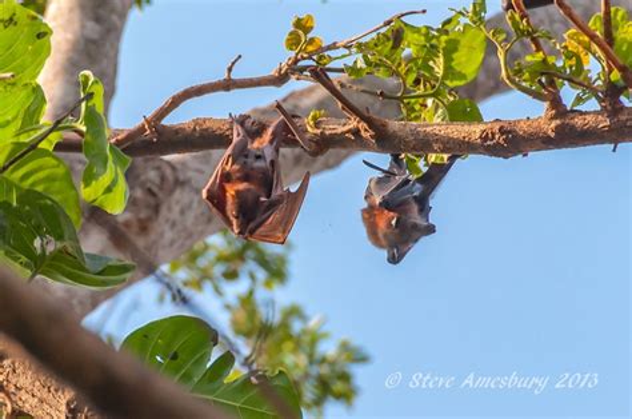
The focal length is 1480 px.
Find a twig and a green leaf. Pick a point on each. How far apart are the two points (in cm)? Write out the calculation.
Twig: at (240, 83), depth ~ 225.3 cm
Green leaf: at (100, 154), depth ~ 201.1 cm
Gap across the image ~ 21.3 cm
Depth gap = 225.3 - 201.1 = 24.2 cm
Total distance = sqrt(gap across the image**2 + depth gap**2) = sqrt(21.3**2 + 24.2**2) = 32.2 cm
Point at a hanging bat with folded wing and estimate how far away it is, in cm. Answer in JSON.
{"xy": [255, 186], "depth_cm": 216.2}
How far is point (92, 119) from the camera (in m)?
2.03
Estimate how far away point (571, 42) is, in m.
2.00
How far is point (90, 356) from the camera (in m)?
1.14
